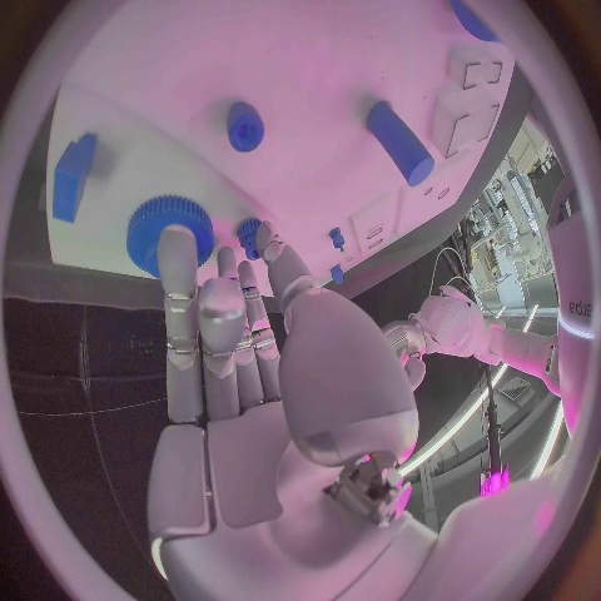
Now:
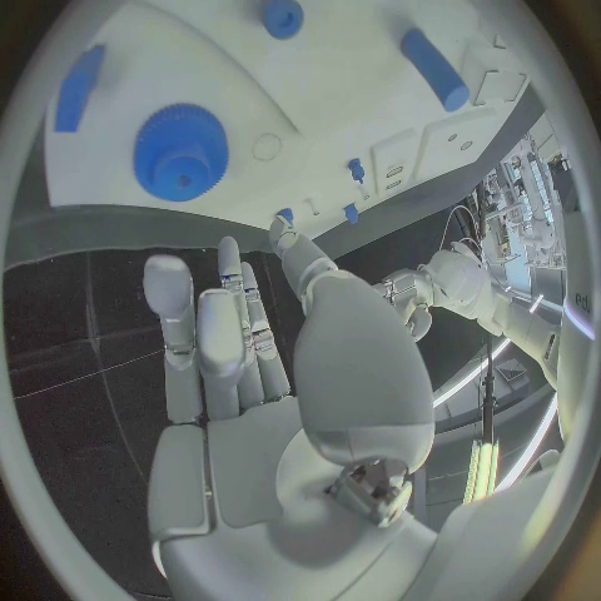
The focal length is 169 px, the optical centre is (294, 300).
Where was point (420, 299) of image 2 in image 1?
[412, 349]
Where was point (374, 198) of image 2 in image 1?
[358, 257]
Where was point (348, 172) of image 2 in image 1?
[329, 240]
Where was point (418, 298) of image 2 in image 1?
[410, 348]
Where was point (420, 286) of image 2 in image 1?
[411, 336]
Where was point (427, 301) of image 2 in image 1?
[420, 349]
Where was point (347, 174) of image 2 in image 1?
[328, 243]
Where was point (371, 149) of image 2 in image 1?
[349, 217]
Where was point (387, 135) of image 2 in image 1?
[364, 203]
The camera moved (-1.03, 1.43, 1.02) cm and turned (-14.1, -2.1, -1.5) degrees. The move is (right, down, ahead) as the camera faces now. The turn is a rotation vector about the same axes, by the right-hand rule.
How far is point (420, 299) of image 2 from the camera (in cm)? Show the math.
In image 1: (412, 349)
Lens distortion: too large to triangulate
Estimated depth ≈ 26.5 cm
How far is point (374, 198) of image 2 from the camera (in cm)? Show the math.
In image 1: (358, 257)
Lens distortion: too large to triangulate
Estimated depth ≈ 26.3 cm
